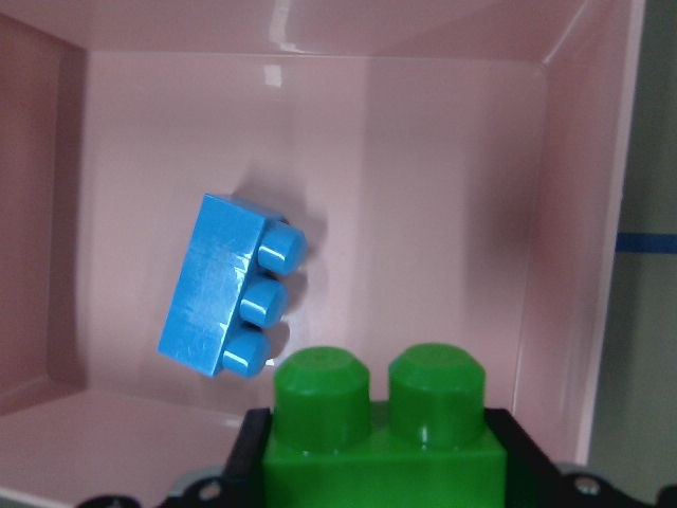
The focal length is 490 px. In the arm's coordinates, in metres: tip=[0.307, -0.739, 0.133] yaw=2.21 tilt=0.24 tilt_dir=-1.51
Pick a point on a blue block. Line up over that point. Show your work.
Blue block: at (229, 296)
Going straight down, the gripper lands at: (376, 431)
Offset right in the image ≈ -0.091 m
Offset up in the image ≈ 0.039 m
Image right, in the arm's axes = (cos(yaw), sin(yaw)) = (cos(2.21), sin(2.21)) = (-0.597, 0.803)
Image up, in the arm's axes = (-sin(yaw), cos(yaw)) = (-0.803, -0.597)
Move = offset right × image right + offset up × image up = -0.091 × (-0.597, 0.803) + 0.039 × (-0.803, -0.597) = (0.023, -0.096) m
New position = tip + move = (0.307, -0.739) + (0.023, -0.096) = (0.330, -0.835) m
Distance to move = √(0.023² + (-0.096)²) = 0.099 m
Lined up before moving (within 0.02 m)? 0.099 ≥ 0.02, so no
